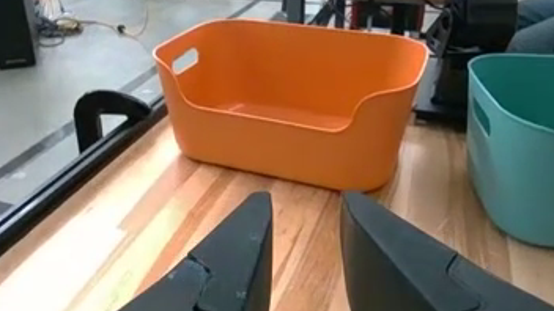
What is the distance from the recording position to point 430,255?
76 mm

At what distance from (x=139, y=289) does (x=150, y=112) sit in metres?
0.29

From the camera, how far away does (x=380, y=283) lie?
0.08m

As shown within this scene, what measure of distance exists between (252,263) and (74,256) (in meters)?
0.41

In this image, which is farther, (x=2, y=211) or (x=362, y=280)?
(x=2, y=211)

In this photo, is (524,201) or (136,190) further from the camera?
(136,190)

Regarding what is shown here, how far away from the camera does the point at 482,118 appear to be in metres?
0.47

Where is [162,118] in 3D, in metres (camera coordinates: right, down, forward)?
(-0.151, -0.049, 0.668)

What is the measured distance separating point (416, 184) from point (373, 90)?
142mm

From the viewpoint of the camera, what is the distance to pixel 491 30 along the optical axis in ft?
1.92

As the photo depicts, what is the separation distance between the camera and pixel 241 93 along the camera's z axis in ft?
2.25

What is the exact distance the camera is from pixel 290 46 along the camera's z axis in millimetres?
640

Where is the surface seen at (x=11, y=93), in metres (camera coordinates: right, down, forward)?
(-1.603, -0.375, 3.008)

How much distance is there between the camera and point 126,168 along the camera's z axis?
55.8cm

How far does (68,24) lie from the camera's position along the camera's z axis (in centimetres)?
399.0

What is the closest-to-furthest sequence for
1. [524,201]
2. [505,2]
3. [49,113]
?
1. [524,201]
2. [505,2]
3. [49,113]

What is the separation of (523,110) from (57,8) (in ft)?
15.39

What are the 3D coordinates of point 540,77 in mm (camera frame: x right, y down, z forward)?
(276, -82, 535)

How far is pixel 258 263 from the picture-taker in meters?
0.07

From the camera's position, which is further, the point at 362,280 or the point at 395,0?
the point at 395,0

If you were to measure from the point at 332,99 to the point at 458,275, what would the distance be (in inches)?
23.20

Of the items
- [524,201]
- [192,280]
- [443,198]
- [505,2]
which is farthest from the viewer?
[505,2]

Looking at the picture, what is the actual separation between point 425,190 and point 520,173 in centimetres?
11.9
